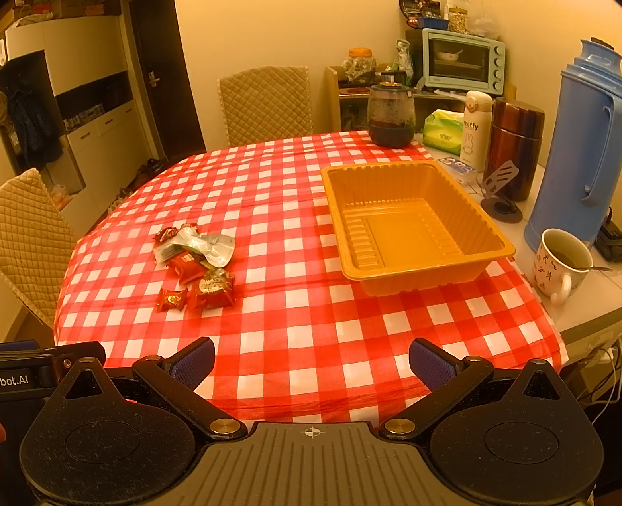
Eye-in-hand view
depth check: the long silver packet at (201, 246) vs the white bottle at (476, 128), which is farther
The white bottle

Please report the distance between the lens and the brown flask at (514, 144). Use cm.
44.5 centimetres

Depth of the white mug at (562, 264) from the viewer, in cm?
27.0 centimetres

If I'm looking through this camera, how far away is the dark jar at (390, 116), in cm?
67.0 centimetres

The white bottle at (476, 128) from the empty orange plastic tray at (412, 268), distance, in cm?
46.2 centimetres

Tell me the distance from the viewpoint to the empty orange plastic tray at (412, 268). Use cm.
29.7 centimetres

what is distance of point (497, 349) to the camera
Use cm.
27.6 centimetres

